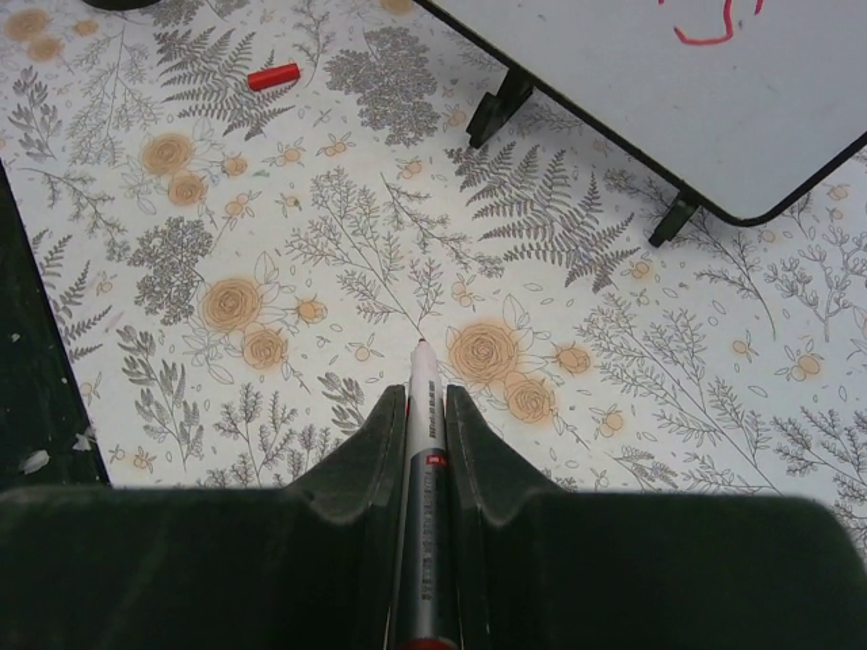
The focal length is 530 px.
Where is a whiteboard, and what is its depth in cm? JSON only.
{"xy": [738, 94], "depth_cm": 28.0}
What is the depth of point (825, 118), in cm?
27.1
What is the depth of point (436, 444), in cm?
11.7
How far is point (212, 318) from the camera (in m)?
0.35
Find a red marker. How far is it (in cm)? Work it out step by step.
Position in the image: (268, 77)
Opposite edges: (248, 84), (299, 69)
Span in pixels = √((299 − 248)² + (84 − 69)²) = 53 px
Physical span ≈ 4.2 cm
Depth = focal length × physical span ÷ span in pixels = 530 × 4.2 ÷ 53 = 42.0 cm
